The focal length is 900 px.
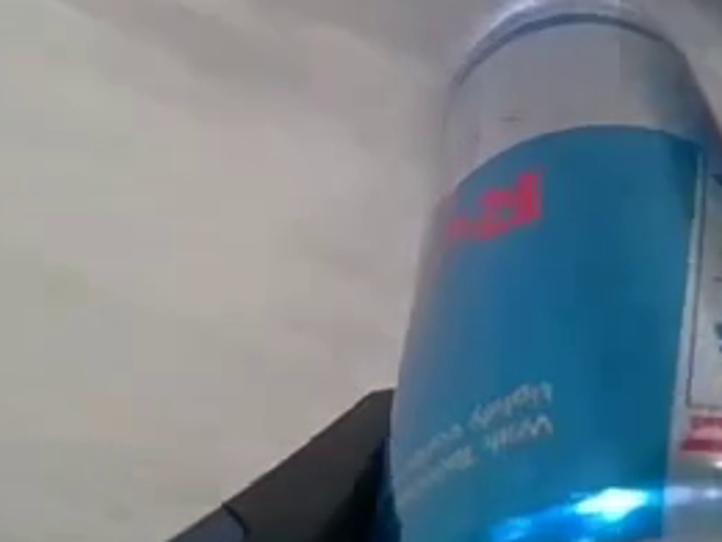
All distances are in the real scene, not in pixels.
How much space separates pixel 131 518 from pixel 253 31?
0.13 metres

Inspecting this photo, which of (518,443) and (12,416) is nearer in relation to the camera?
(518,443)

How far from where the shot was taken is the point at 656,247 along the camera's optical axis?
0.08m

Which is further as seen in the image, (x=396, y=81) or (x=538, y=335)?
(x=396, y=81)

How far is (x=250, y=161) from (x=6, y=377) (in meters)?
0.08

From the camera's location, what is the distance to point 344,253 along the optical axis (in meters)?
0.20

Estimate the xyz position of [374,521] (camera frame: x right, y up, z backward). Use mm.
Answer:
(2, -22, -81)

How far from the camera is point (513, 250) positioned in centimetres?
8.8

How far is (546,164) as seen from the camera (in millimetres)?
99

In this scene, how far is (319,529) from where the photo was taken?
73 mm

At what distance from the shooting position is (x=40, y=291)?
0.21 metres

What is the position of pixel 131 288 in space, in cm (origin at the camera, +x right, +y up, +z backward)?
(-4.9, -0.4, -21.2)

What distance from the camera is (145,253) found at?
0.680ft

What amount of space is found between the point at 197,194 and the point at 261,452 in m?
0.07

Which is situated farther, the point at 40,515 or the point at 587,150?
the point at 40,515

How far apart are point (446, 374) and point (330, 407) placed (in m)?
0.15

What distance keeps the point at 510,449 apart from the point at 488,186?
4.2cm

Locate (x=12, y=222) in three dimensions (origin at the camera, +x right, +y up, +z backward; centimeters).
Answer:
(-7.1, 1.0, -20.6)

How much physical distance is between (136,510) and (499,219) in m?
0.18

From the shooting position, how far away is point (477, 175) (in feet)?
0.35

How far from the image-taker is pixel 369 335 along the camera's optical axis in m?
0.21

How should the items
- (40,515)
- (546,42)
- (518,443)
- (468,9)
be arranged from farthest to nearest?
(40,515), (468,9), (546,42), (518,443)

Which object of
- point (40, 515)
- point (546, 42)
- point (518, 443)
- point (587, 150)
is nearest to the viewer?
point (518, 443)
